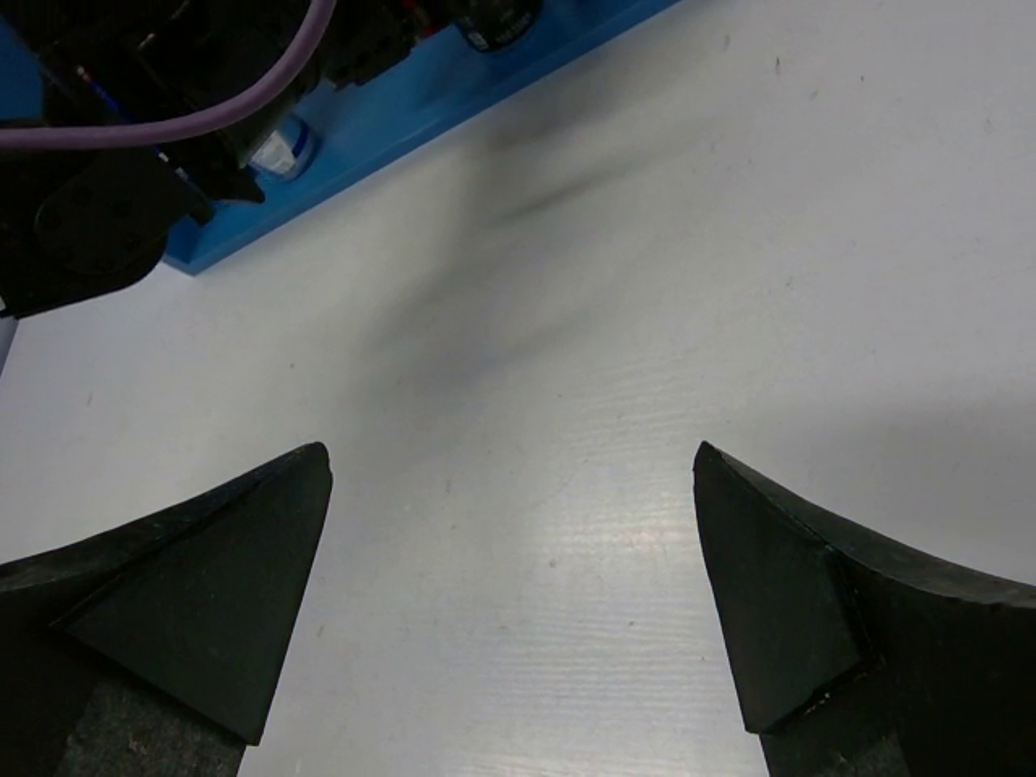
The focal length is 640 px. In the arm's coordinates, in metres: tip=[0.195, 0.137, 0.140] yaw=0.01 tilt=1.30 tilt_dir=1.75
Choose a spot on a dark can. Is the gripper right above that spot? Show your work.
Dark can: at (491, 33)
Where the gripper would land: (694, 536)
Error right in the picture ≈ -0.091 m
Error up in the picture ≈ 0.308 m
Picture right, in the arm's axes = (cos(yaw), sin(yaw)) = (cos(0.01), sin(0.01)) = (1.000, 0.010)
Picture up, in the arm's axes = (-sin(yaw), cos(yaw)) = (-0.010, 1.000)
Move = error right × picture right + error up × picture up = -0.091 × (1.000, 0.010) + 0.308 × (-0.010, 1.000) = (-0.094, 0.307) m
New position = tip + move = (0.195, 0.137) + (-0.094, 0.307) = (0.101, 0.444) m
Distance to move = √((-0.094)² + 0.307²) = 0.321 m
Lined up (within 0.02 m)? 0.321 ≥ 0.02, so no
